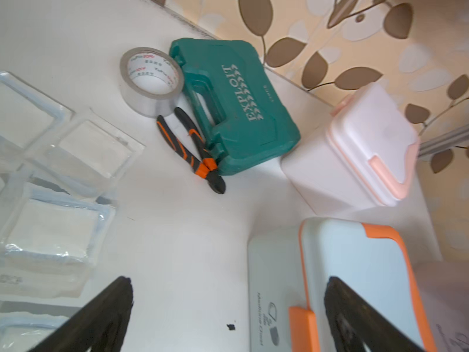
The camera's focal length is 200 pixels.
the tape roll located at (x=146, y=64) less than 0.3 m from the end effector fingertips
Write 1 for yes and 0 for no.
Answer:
0
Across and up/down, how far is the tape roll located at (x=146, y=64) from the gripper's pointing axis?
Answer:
left: 0.140 m, up: 0.095 m
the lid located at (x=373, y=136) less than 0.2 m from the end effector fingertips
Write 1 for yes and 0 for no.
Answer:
0
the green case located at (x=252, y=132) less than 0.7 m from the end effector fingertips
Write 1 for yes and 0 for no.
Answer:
1
